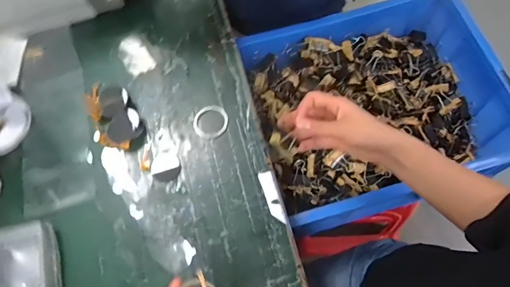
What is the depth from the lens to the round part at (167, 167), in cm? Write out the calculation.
Edges: (150, 168), (181, 168)
True span across the view ≈ 4.3 cm
Span in pixels = 181 - 150 = 31 px
Focal length ≈ 380 px
Depth = focal length · true span / span in pixels = 380 · 4.3 / 31 = 52.7 cm
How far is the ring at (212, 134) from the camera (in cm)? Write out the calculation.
Edges: (192, 121), (228, 121)
True span across the view ≈ 5.2 cm
Span in pixels = 228 - 192 = 36 px
Depth = focal length · true span / span in pixels = 380 · 5.2 / 36 = 54.9 cm
